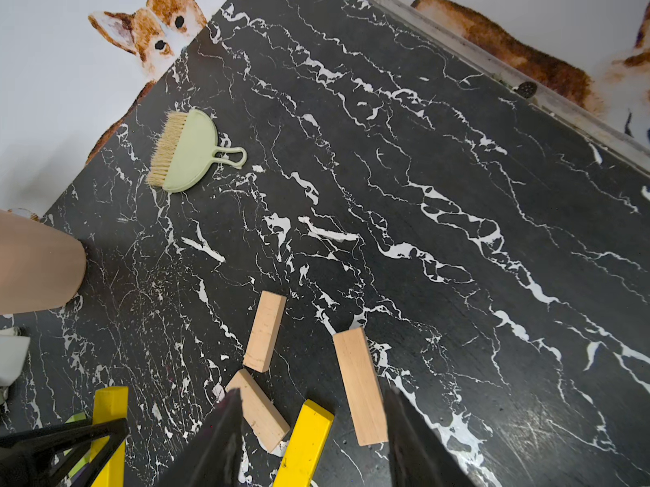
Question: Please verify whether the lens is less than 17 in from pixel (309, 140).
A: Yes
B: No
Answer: A

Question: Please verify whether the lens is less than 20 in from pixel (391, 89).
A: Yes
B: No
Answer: A

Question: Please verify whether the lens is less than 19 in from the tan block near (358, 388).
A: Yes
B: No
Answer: A

